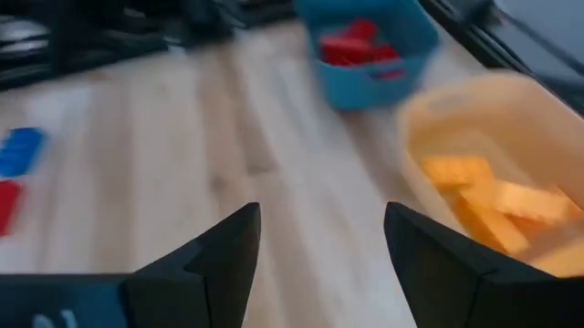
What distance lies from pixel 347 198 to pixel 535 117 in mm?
194

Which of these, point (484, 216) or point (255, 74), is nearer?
point (484, 216)

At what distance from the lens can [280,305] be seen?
0.26m

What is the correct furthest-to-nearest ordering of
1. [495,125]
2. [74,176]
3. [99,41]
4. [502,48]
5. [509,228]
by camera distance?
[99,41]
[502,48]
[74,176]
[495,125]
[509,228]

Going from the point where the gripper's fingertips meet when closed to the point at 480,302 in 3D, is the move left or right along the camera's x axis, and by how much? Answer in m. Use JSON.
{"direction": "right", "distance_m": 0.026}

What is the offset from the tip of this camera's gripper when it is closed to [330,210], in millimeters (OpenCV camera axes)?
(26, 29, 200)

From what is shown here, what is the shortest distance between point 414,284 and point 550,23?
0.56m

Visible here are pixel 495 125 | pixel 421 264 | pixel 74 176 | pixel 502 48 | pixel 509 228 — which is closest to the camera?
pixel 421 264

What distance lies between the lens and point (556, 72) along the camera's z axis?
1.277 feet

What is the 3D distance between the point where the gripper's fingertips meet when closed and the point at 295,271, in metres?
0.19

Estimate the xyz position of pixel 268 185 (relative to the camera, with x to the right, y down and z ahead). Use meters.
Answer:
(-0.030, 0.023, 0.330)

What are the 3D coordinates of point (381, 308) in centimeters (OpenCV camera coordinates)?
(7.5, 12.5, 25.5)

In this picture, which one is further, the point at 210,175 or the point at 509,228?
the point at 210,175

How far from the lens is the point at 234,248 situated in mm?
75

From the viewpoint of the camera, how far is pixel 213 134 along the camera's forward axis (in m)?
0.38

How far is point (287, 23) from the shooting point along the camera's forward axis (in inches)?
19.75

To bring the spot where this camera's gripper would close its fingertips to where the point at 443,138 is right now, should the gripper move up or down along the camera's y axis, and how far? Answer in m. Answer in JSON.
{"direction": "up", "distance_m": 0.047}

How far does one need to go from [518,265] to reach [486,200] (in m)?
0.23

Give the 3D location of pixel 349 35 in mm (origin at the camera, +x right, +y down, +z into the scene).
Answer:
(79, -188, 428)

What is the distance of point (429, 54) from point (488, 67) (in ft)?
0.51

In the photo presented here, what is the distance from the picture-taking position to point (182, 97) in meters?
0.42

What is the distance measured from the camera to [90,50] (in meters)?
0.46

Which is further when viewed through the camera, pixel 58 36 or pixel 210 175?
pixel 58 36

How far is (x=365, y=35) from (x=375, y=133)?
171mm

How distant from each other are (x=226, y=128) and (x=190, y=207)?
115 mm

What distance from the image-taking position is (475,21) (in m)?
0.44

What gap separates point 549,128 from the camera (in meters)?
0.27
